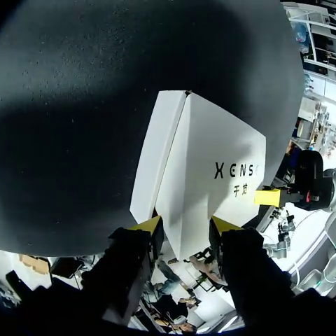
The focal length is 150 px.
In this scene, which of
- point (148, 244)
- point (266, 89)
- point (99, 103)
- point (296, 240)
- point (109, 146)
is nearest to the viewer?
point (148, 244)

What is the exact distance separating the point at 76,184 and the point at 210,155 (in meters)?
0.128

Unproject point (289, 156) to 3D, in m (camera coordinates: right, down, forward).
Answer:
(3.077, -0.282, 2.836)

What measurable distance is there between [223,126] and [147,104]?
2.91 inches

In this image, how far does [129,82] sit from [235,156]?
12.8cm

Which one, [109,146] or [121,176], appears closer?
[109,146]

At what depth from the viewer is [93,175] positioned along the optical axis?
0.132 m

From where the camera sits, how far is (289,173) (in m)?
2.593

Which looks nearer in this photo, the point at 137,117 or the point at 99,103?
the point at 99,103

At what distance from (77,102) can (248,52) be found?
24.2 cm

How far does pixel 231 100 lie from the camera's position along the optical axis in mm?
185

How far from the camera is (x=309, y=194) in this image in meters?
0.146

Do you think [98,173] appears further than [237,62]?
No

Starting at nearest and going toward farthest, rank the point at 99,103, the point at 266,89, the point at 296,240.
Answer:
the point at 99,103 → the point at 266,89 → the point at 296,240

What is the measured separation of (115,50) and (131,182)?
0.133 metres

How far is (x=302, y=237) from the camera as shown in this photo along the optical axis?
274.5 centimetres

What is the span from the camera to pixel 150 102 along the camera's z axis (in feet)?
0.425

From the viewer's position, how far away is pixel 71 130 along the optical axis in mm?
103

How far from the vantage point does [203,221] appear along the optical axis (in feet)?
0.392

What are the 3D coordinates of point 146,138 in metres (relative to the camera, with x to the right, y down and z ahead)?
(-0.021, -0.028, 0.139)

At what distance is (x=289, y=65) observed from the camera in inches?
9.61

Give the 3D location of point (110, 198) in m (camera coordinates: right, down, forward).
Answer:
(-0.065, 0.034, 0.153)

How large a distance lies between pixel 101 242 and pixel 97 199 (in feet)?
0.247
